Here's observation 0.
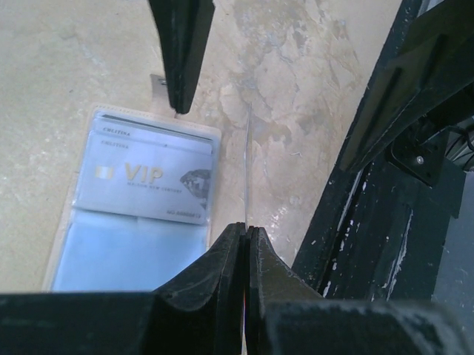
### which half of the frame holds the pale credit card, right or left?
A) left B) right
A

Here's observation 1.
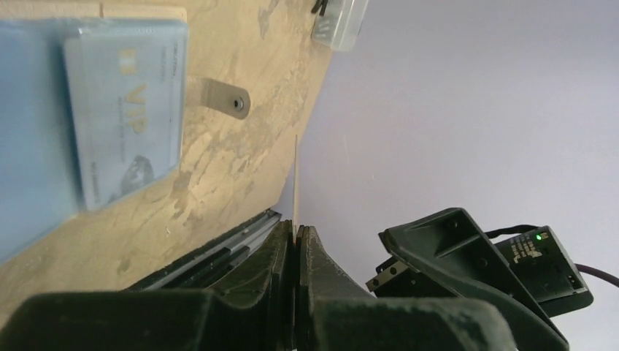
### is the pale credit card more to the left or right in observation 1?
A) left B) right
A

